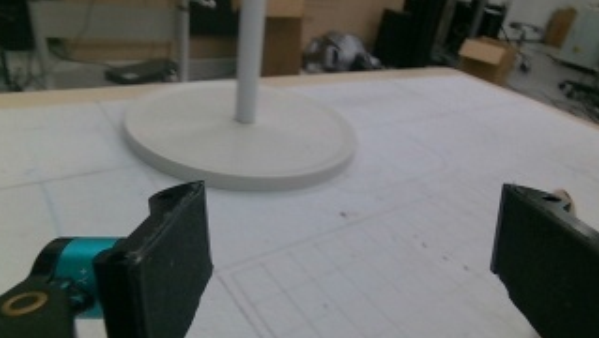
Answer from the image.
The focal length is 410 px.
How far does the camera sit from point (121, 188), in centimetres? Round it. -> About 28 centimetres from the camera.
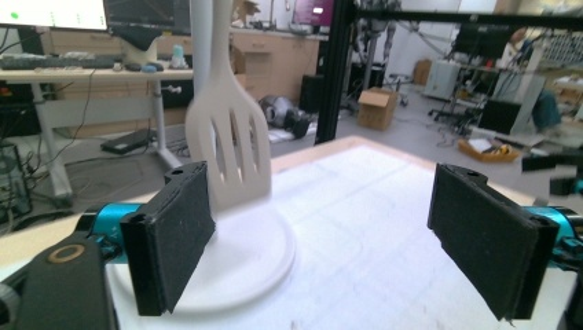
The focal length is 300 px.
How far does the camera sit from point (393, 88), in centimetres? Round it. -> About 409 centimetres from the camera.
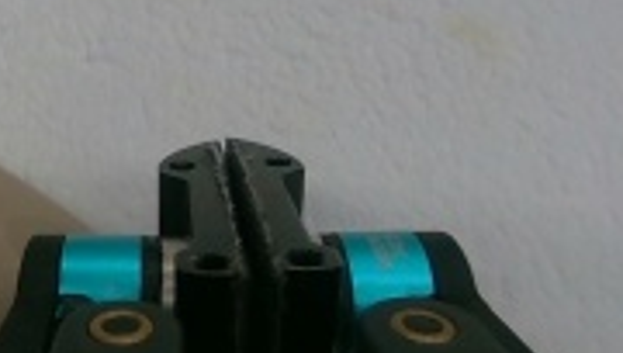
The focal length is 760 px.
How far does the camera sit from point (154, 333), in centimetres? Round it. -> About 7 centimetres from the camera.
